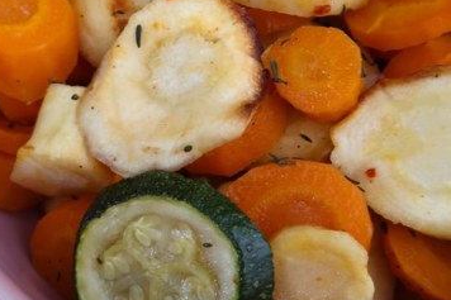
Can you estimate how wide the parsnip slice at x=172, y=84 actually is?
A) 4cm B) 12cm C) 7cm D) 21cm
A

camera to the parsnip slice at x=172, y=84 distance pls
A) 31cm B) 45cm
A

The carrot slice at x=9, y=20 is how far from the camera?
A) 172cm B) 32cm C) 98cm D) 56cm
B

